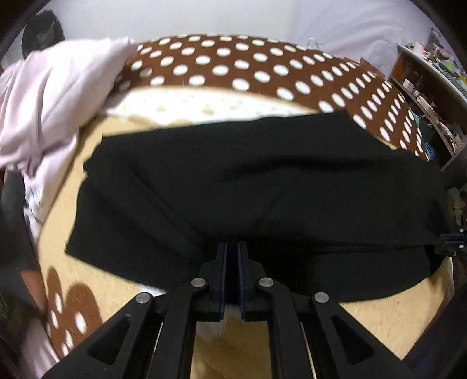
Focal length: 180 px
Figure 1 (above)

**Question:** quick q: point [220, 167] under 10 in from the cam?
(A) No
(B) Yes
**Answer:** (B)

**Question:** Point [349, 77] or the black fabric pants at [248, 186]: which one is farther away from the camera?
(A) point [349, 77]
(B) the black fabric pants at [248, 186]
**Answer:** (A)

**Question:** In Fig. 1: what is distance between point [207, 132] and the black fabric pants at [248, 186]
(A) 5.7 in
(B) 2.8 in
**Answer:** (B)

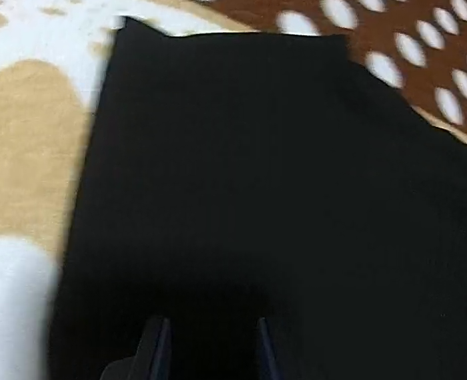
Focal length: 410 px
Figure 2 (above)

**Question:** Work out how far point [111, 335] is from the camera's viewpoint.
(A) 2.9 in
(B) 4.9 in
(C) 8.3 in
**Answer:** (B)

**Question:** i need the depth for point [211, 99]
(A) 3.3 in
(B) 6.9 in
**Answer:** (B)

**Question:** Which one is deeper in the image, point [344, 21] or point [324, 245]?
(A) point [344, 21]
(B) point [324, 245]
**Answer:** (A)

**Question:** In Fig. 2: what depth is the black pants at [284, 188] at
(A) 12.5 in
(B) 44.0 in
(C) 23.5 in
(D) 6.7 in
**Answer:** (D)

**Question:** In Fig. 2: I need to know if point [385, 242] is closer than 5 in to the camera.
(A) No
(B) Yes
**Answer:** (A)

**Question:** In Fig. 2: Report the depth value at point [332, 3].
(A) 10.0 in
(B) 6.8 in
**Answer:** (A)

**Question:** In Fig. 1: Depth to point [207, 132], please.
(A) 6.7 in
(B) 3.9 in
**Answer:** (A)

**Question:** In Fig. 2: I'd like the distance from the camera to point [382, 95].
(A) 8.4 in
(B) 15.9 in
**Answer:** (A)

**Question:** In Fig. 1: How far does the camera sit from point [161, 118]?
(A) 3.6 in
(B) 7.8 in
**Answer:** (B)

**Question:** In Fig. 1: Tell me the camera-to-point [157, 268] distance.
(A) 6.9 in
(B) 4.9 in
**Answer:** (B)

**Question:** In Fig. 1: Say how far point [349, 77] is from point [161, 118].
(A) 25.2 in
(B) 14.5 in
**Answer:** (B)

